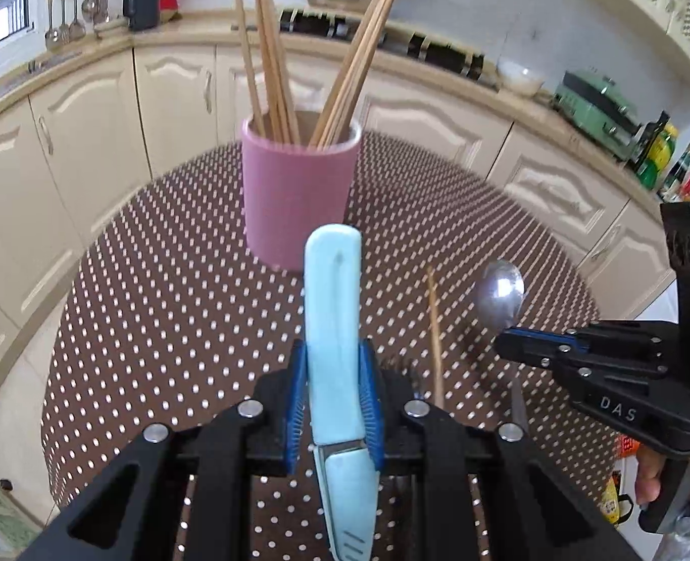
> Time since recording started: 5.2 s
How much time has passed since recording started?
5.2 seconds have passed since recording started.
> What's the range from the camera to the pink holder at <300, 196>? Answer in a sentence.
I'd estimate 19.4 centimetres.
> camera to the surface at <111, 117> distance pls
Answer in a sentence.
It's 75.4 centimetres away.
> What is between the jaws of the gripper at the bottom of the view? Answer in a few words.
a light blue sheathed knife
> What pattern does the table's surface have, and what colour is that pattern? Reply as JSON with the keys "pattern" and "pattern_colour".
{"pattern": "dots", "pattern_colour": "white"}
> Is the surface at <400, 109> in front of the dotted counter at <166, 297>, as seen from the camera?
No.
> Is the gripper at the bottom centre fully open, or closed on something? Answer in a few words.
closed on something
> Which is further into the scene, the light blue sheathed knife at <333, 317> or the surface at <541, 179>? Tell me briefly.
The surface at <541, 179>, by depth.
